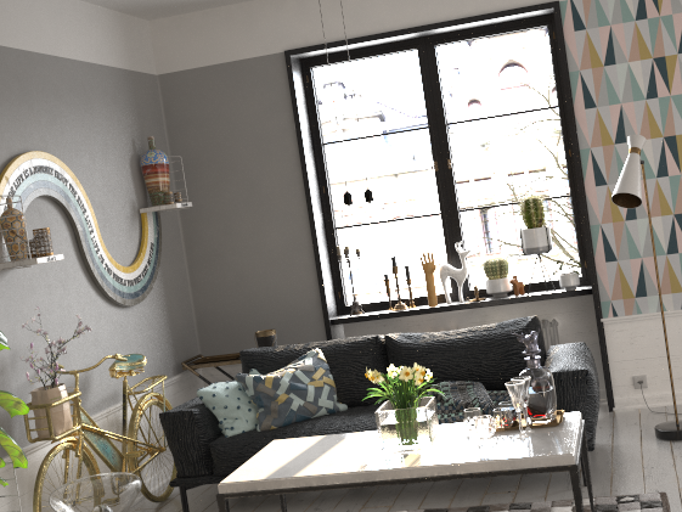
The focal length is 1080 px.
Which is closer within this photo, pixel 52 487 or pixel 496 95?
pixel 52 487

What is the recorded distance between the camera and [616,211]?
22.2 feet

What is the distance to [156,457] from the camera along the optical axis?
22.0 feet

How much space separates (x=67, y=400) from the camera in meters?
5.27

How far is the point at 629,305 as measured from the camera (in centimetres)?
679

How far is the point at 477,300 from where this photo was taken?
23.1ft

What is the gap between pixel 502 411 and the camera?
4.55 metres

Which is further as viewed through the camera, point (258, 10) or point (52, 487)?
point (258, 10)

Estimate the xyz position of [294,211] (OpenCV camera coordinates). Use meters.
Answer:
(-0.31, -0.31, 7.30)

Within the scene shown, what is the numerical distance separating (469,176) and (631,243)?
31.4 meters

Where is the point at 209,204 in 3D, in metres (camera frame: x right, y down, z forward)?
(-0.90, -0.35, 7.45)

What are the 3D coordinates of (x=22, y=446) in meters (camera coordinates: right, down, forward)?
(-1.56, 0.94, 5.35)

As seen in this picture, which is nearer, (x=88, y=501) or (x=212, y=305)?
(x=88, y=501)

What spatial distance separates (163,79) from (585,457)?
4167 millimetres

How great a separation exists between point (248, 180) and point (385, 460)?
3.40m

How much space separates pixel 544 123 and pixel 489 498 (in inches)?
1294

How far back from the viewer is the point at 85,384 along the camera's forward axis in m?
6.01

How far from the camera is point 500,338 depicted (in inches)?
232

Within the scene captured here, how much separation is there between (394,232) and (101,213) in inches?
1279

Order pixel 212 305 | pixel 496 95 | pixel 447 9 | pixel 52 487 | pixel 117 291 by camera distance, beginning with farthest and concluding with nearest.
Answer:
pixel 496 95 → pixel 212 305 → pixel 447 9 → pixel 117 291 → pixel 52 487

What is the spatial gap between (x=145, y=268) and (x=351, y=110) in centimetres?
3243

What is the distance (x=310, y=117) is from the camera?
292 inches

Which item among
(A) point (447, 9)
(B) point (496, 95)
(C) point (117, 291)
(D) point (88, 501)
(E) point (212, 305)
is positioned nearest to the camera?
(D) point (88, 501)
